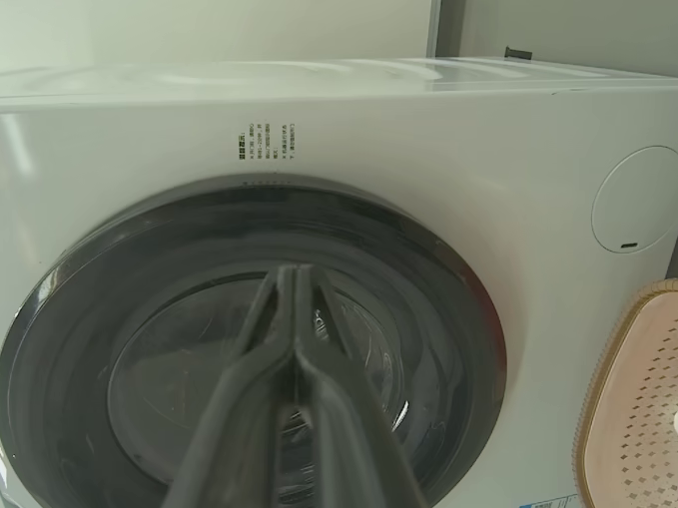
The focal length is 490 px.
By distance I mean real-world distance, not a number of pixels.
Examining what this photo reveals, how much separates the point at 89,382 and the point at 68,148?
0.209m

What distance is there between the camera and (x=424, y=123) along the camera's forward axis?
411 millimetres

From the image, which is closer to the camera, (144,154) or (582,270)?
(144,154)

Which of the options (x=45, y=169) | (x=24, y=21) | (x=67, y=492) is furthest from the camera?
(x=24, y=21)

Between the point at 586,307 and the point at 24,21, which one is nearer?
the point at 586,307

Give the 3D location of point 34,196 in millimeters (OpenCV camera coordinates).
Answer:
(-234, -45, 368)

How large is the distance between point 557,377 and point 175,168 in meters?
0.473

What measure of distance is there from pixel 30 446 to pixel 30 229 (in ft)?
0.653

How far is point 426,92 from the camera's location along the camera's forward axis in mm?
409

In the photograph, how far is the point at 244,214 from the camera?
1.258ft

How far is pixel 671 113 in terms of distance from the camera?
46.1 cm

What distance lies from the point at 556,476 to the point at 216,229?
1.847ft

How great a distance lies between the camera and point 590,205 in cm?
48.2

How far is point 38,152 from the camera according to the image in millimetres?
357

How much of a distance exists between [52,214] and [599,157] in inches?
18.84

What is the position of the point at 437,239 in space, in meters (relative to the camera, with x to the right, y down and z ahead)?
(0.087, -0.013, 0.432)

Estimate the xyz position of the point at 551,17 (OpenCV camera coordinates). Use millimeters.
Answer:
(321, -357, 753)

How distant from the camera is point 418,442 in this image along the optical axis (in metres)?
0.530

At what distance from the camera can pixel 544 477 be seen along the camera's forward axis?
64.2cm

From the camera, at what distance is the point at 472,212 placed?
17.85 inches

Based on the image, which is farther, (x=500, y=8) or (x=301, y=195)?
(x=500, y=8)

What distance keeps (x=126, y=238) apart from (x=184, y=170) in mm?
69

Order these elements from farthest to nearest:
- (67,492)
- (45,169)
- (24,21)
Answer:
(24,21), (67,492), (45,169)
